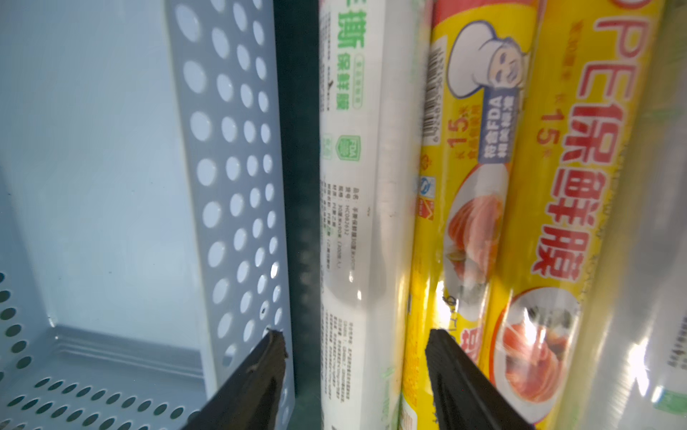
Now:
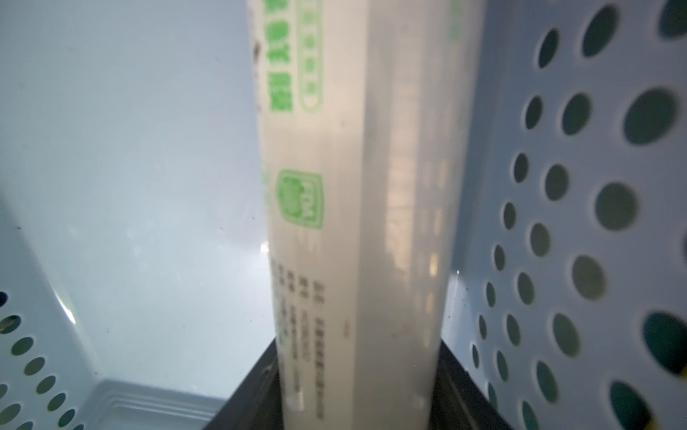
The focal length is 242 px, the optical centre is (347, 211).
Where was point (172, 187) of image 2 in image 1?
[103, 170]
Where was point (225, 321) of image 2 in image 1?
[136, 271]
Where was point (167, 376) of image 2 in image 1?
[99, 321]
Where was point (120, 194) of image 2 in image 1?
[73, 175]
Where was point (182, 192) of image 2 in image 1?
[108, 173]
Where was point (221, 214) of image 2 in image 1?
[131, 188]
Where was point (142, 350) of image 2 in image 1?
[82, 298]
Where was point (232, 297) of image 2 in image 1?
[139, 251]
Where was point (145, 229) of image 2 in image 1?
[87, 199]
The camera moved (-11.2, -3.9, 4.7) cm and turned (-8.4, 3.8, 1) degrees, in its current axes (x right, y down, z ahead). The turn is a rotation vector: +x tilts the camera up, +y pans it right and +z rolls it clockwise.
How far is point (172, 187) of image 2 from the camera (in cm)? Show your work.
Match in image 1: (103, 170)
Lens distortion: small
With the camera's turn undone = (103, 170) rotated by (8.4, -3.8, -1) degrees = (57, 133)
Shift in x = 57 - 172 = -115 px
Pixels from centre = 57 - 347 = -290 px
Depth = (focal length * move right - pixels from centre * move ahead) / shift = (242 * (-11.2) - (-290) * 4.7) / (-115) = (-2710.4 - (-1363)) / (-115) = -1347.4 / (-115) = 11.7 cm
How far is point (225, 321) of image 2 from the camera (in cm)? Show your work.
Match in image 1: (136, 271)
Lens distortion: small
With the camera's turn undone = (136, 271) rotated by (8.4, -3.8, -1) degrees = (113, 241)
Shift in x = 113 - 225 = -112 px
Pixels from centre = 113 - 347 = -234 px
Depth = (focal length * move right - pixels from centre * move ahead) / shift = (242 * (-11.2) - (-234) * 4.7) / (-112) = (-2710.4 - (-1099.8)) / (-112) = -1610.6 / (-112) = 14.4 cm
